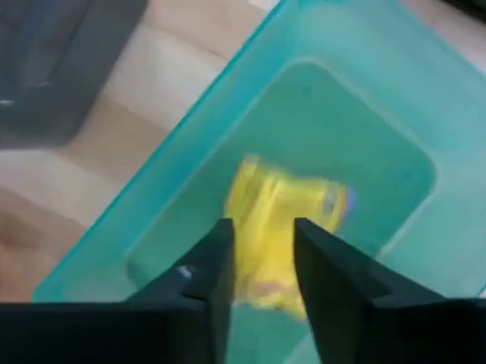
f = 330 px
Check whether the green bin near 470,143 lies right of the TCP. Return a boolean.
True
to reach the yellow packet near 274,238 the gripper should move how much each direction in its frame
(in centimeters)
Right: 0.5cm, down: 2.0cm, forward: 3.4cm
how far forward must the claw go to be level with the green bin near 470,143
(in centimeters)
~8.4cm
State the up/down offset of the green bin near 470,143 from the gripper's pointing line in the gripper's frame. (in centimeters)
Up: 1.1cm
